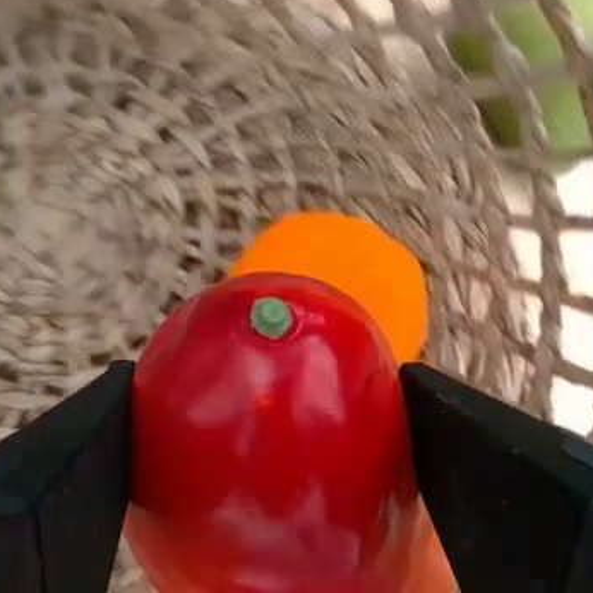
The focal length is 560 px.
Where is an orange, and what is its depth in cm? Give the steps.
Pixel: (340, 263)
Edge pixels: (262, 230), (428, 314)
Apparent span = sqrt((428 - 262)^2 + (314 - 230)^2) = 186 px
Actual span: about 6.6 cm
Distance = focal length * actual span / apparent span = 560 * 6.6 / 186 = 19.9 cm
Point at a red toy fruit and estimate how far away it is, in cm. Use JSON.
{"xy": [268, 431], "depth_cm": 8.1}
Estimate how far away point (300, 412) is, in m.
0.082
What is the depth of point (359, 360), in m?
0.088
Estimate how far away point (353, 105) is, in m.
0.237
